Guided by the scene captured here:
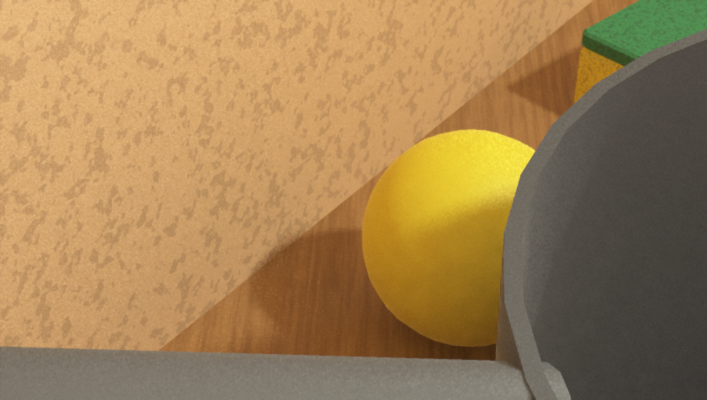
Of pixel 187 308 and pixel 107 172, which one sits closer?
pixel 107 172

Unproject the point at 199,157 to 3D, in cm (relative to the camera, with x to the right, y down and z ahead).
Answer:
(-3.9, -1.1, 36.0)

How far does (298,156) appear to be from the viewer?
401 mm

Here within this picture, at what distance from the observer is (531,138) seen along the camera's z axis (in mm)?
462

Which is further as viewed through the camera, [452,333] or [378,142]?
[378,142]

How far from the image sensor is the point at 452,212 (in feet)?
1.134

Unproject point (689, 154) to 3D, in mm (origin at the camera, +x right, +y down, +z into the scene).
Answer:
(71, -10, 301)

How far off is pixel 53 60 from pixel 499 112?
206mm

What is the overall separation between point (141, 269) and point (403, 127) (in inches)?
4.75

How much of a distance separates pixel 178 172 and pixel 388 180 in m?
0.053

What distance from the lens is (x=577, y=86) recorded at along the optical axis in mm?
471

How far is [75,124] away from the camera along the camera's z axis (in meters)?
0.316

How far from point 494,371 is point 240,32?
0.172 m

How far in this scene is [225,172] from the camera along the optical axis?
0.373 metres

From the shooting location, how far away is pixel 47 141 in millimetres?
310

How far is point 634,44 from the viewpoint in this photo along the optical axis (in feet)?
1.484

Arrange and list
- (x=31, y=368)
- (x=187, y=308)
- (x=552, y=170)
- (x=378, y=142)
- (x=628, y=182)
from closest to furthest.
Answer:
(x=31, y=368), (x=552, y=170), (x=628, y=182), (x=187, y=308), (x=378, y=142)
